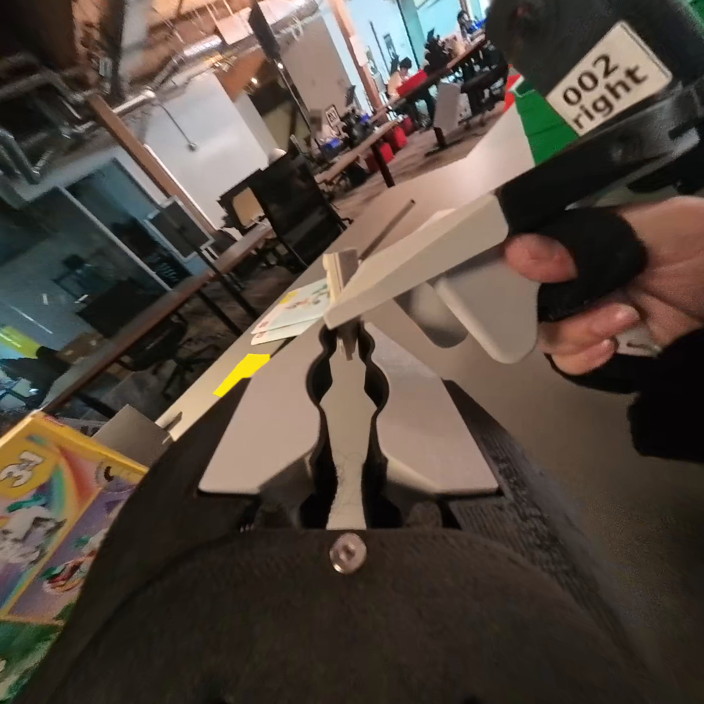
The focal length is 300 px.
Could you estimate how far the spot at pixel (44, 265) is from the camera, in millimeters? 4349 millimeters
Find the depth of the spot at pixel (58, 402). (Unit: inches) 64.6 inches
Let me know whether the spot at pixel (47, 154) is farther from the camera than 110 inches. yes
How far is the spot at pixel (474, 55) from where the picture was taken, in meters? 3.596 meters
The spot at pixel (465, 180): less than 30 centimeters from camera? no
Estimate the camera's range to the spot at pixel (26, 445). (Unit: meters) 0.199 meters
